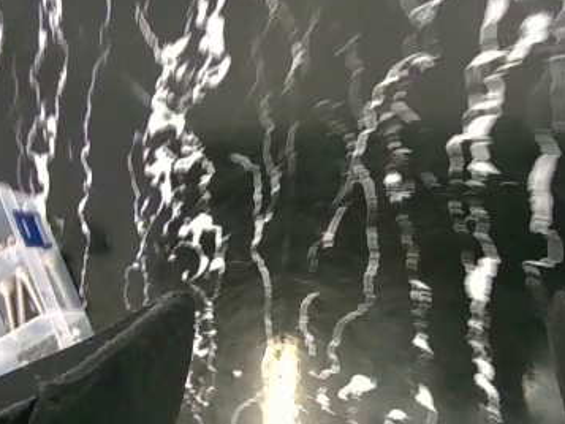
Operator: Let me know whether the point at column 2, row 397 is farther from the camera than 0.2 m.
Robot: no
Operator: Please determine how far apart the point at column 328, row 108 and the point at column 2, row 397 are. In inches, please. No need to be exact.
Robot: 14 in
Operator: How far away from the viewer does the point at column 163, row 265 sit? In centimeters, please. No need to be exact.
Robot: 44 cm
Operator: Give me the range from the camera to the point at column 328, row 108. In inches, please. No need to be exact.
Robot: 16 in
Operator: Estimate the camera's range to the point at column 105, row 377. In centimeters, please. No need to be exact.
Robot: 11 cm
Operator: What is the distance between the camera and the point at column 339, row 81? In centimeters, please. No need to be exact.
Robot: 42 cm
